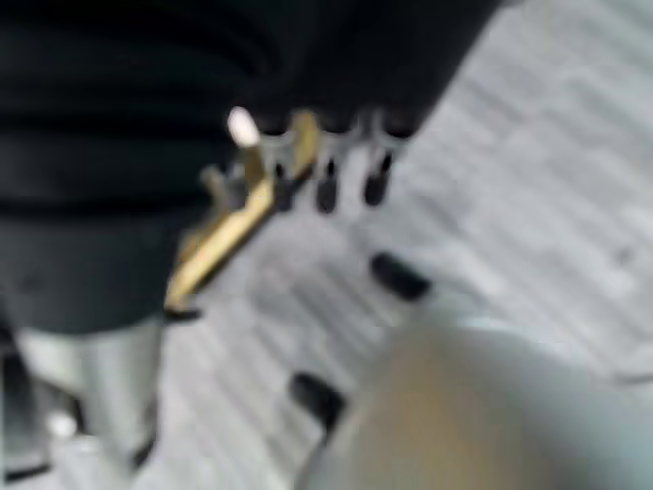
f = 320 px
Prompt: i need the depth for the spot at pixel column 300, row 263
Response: From where the picture was taken, the spot at pixel column 300, row 263 is about 63.6 centimeters away.

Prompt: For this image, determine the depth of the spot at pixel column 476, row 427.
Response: The spot at pixel column 476, row 427 has a depth from the camera of 14.6 centimeters.

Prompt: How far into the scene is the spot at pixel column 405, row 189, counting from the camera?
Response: The z-distance from the camera to the spot at pixel column 405, row 189 is 61.5 centimeters.

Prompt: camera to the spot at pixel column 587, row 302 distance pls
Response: The camera sees the spot at pixel column 587, row 302 at a depth of 53.5 centimeters.

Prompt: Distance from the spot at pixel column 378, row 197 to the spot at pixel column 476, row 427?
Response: As the crow flies, the spot at pixel column 476, row 427 to the spot at pixel column 378, row 197 is 11.3 centimeters.

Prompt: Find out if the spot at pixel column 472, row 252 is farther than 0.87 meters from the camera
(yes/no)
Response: No

